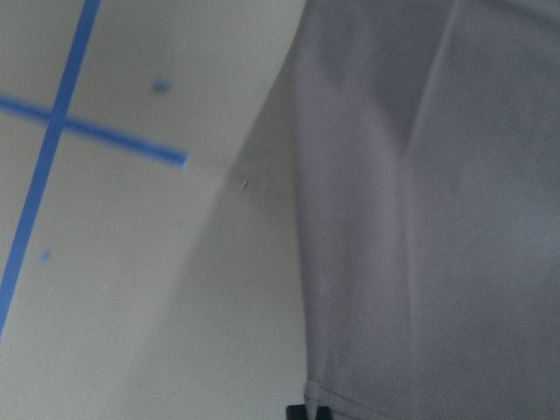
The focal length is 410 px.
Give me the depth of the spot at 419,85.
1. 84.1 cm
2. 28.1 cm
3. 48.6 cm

2. 28.1 cm

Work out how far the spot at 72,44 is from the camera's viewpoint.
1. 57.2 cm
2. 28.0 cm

2. 28.0 cm

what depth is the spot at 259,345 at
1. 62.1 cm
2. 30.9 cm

2. 30.9 cm

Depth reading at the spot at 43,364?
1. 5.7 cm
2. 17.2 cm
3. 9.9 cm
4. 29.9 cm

4. 29.9 cm

